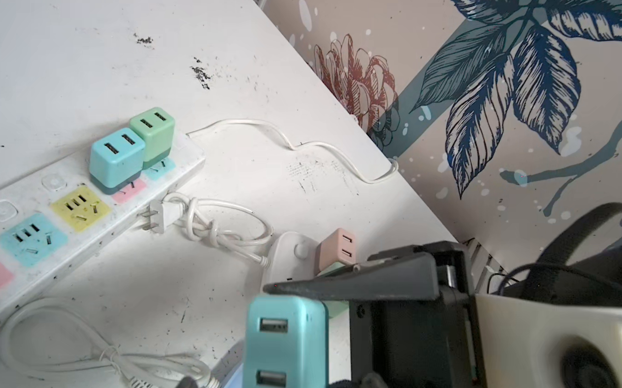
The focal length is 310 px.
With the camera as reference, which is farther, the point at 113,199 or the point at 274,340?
the point at 113,199

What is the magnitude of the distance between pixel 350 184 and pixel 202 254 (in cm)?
29.2

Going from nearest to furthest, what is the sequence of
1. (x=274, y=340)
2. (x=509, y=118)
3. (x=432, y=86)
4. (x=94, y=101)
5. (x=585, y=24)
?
(x=274, y=340)
(x=94, y=101)
(x=585, y=24)
(x=509, y=118)
(x=432, y=86)

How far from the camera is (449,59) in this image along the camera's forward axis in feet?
1.929

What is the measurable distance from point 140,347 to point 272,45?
58.4 centimetres

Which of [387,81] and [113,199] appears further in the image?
[387,81]

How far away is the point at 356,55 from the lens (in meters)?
0.685

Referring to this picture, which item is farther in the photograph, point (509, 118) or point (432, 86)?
point (432, 86)

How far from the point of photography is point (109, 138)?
25.1 cm

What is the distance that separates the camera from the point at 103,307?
24.4 centimetres

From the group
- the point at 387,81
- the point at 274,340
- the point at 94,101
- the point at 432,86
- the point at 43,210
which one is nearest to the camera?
the point at 274,340

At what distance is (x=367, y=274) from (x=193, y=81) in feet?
1.406

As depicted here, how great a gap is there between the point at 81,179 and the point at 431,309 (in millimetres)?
296

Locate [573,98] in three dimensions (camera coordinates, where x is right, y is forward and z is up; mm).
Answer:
(384, 512, 129)

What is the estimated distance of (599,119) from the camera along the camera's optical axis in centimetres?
50.3

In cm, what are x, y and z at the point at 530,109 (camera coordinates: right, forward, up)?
(34.6, 54.5, 12.4)

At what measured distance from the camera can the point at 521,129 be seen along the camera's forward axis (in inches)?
22.12

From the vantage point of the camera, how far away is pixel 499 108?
56.9 centimetres

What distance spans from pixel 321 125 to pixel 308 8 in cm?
30.2

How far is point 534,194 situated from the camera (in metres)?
0.583

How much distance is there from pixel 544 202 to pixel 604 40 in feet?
0.764

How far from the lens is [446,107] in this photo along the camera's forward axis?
61.7 cm

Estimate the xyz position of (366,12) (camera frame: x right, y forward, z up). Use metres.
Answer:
(0.103, 0.645, 0.332)
